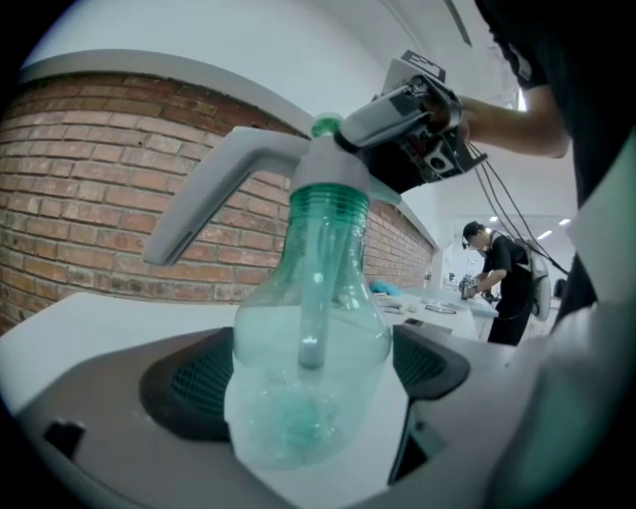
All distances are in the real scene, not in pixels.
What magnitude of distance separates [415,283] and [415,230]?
691 millimetres

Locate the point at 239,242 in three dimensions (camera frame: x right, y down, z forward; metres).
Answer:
(-0.247, -0.038, 0.445)

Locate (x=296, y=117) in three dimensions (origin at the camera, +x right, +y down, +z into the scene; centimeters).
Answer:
(-7.4, -49.4, 43.5)

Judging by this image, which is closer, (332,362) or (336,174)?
(332,362)

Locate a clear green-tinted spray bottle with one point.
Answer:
(308,349)

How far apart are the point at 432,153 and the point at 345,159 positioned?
0.356 ft

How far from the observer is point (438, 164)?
12.6 cm

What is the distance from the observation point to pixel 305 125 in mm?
474

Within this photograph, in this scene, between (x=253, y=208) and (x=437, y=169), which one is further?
(x=253, y=208)

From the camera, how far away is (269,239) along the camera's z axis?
1.680 feet

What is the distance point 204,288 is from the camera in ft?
1.242

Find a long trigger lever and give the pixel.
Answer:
[208,204]

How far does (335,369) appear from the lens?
0.056m

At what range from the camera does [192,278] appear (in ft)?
1.169

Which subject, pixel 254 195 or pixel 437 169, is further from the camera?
pixel 254 195

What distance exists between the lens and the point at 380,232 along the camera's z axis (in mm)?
1020

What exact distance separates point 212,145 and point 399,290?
4.112ft

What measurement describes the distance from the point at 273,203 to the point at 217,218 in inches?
7.81

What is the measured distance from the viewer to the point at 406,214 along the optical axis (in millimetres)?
1199
